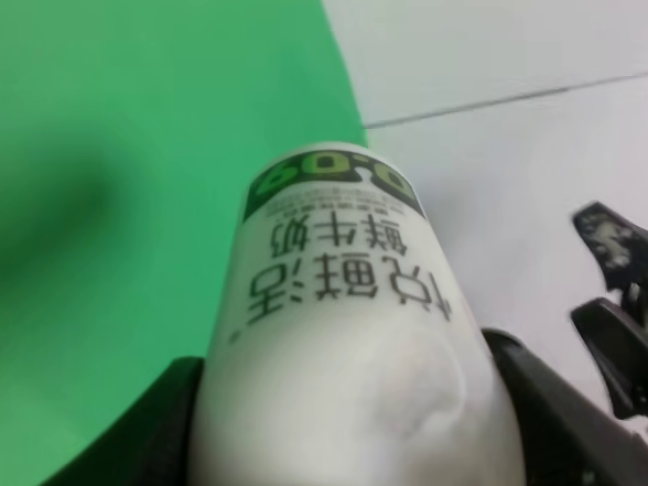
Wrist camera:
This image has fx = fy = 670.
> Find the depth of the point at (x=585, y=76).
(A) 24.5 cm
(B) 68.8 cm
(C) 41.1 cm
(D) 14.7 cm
B
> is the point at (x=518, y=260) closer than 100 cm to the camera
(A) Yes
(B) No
A
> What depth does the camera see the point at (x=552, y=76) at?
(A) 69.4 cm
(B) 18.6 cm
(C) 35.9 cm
A
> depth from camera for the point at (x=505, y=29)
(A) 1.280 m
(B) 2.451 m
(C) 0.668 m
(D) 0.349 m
C
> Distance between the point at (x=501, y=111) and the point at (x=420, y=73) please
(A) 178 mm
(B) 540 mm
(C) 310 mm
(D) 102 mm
D
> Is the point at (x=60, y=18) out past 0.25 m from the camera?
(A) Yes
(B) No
A
